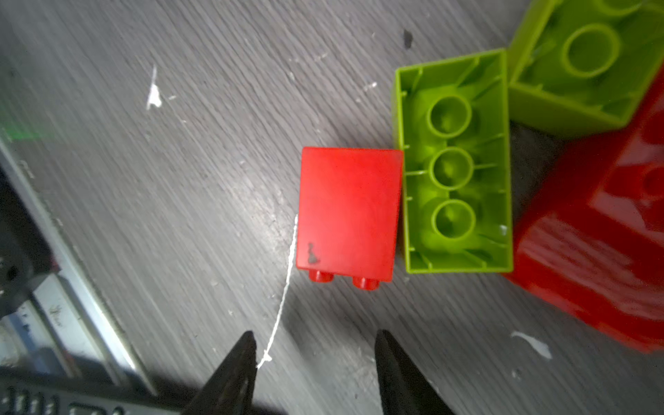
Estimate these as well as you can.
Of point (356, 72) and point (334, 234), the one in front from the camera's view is point (334, 234).
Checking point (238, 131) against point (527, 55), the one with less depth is point (527, 55).
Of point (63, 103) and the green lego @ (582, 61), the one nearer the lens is the green lego @ (582, 61).
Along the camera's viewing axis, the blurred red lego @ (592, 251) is 0.074 metres out.
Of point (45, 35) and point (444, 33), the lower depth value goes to point (444, 33).
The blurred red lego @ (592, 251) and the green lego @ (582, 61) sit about 0.055 metres from each other.
